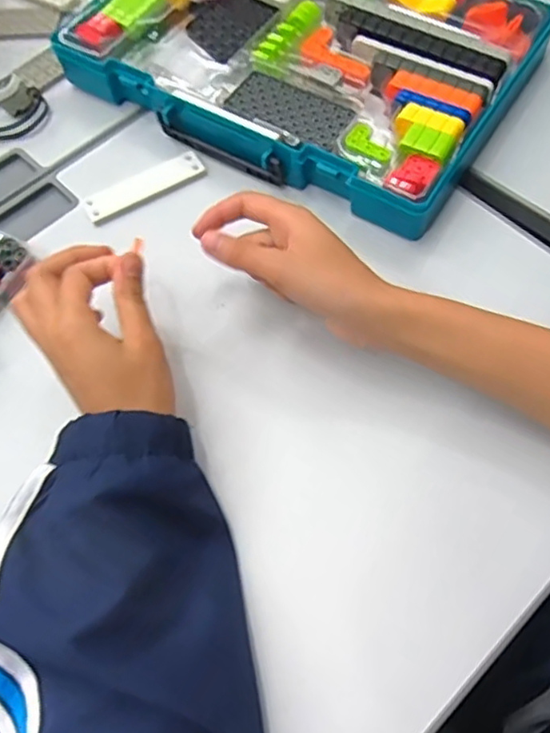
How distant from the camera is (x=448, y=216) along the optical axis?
477 mm

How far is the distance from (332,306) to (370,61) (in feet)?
0.86

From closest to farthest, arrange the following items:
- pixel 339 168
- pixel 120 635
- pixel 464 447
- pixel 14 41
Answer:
pixel 120 635
pixel 464 447
pixel 339 168
pixel 14 41

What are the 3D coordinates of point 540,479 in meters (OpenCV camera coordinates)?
(0.171, 0.073, 0.375)

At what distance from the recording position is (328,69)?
0.51 m

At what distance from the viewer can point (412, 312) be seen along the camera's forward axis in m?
0.37

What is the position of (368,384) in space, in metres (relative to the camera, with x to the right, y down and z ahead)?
(0.065, 0.013, 0.411)

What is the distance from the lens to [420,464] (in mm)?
386

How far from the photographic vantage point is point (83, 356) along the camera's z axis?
35.4 centimetres

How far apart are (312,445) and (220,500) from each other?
0.07 m

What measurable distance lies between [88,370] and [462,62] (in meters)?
0.39

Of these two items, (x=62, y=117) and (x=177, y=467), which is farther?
(x=62, y=117)

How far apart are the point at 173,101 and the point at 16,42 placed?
0.21 metres

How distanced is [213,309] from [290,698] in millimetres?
267

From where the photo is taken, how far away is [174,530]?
1.119 ft

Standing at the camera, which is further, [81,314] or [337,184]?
[337,184]

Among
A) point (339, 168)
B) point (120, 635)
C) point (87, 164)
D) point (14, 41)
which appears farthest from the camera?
point (14, 41)

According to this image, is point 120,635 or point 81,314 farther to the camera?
point 81,314

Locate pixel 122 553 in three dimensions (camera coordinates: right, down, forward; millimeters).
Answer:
(-80, 100, 323)

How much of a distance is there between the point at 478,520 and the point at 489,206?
0.840 ft

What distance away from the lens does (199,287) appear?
1.531ft

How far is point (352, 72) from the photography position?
50.9 cm

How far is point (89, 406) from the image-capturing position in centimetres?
35.8
